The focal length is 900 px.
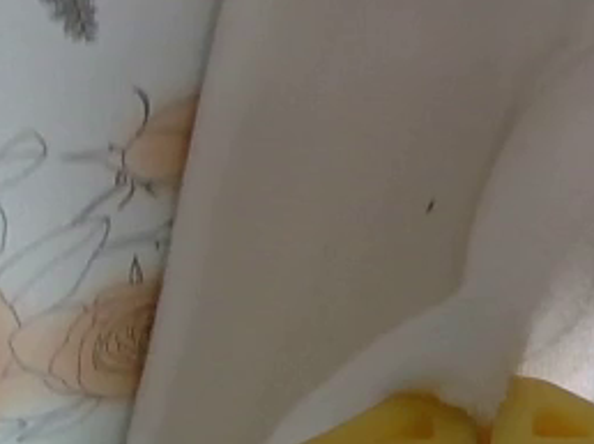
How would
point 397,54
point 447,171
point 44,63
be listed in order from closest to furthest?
point 44,63 < point 397,54 < point 447,171

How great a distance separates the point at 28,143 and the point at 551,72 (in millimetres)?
96

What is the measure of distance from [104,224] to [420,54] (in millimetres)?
60

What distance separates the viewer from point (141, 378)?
177mm

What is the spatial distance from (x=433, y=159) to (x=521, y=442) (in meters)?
0.100

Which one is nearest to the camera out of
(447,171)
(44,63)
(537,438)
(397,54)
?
(537,438)

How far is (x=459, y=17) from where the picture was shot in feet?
0.509

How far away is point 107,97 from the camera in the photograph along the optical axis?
141 millimetres

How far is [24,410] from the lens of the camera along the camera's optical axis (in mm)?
170

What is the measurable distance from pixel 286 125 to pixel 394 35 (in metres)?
0.024

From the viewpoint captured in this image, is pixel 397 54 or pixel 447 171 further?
pixel 447 171

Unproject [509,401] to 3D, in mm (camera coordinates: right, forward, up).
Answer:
(20, 84, -17)

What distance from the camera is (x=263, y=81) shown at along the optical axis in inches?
5.82

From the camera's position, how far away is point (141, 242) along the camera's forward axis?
0.522 ft

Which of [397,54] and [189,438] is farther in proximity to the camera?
[189,438]

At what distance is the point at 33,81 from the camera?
135mm

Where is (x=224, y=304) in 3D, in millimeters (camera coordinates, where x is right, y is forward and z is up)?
(-12, 172, -15)

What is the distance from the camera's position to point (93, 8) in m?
0.132

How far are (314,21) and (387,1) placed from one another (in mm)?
13

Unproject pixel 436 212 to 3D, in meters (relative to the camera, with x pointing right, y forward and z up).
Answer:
(0.028, 0.179, 0.002)

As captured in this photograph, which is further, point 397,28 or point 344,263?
point 344,263

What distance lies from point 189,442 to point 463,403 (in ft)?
0.367

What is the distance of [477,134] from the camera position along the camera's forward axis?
0.173 m
